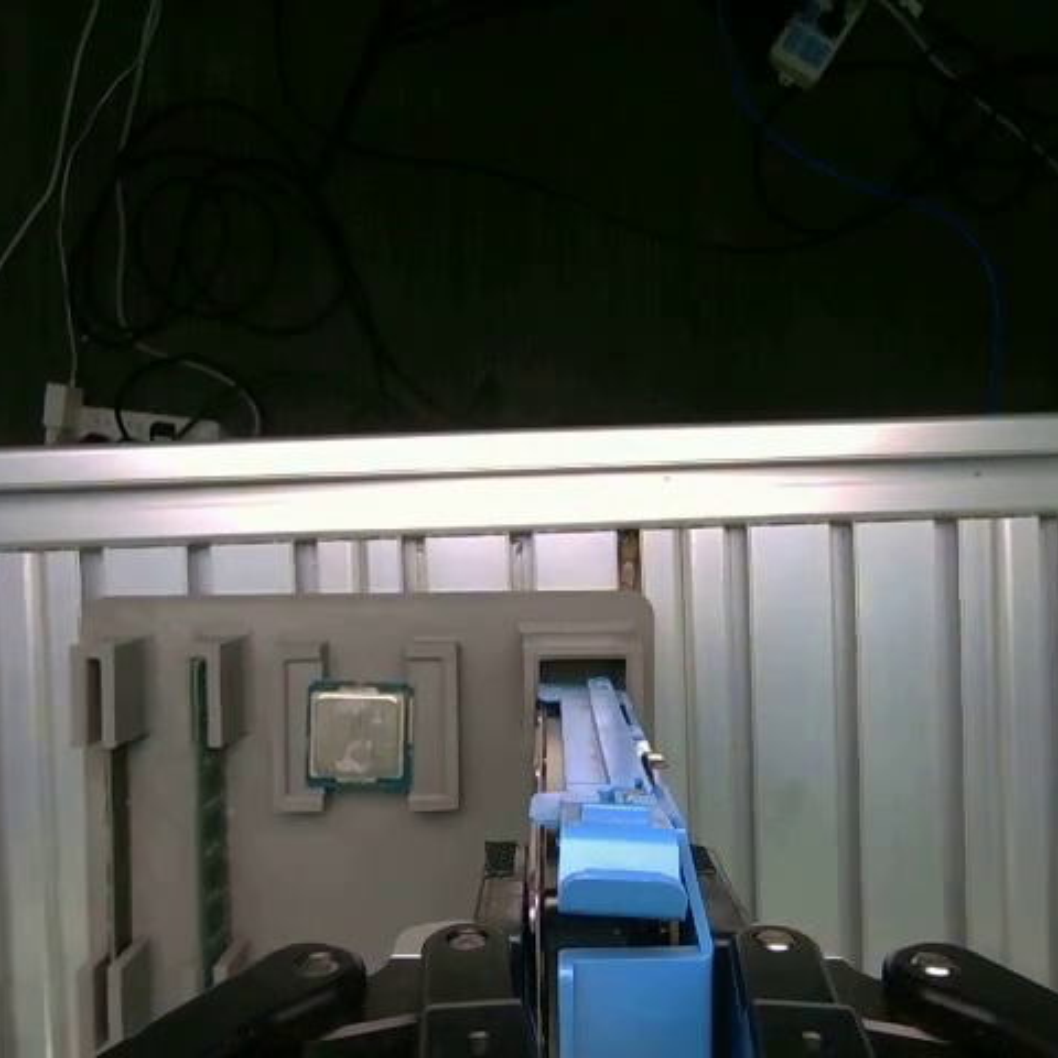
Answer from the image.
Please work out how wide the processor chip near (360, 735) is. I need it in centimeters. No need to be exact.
4 centimeters
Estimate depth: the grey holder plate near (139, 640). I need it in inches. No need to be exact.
12 inches
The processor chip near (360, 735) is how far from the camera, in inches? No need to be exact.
12 inches
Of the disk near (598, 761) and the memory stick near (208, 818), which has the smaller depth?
the disk
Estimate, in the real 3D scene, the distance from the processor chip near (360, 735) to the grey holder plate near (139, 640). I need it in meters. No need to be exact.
0.09 meters
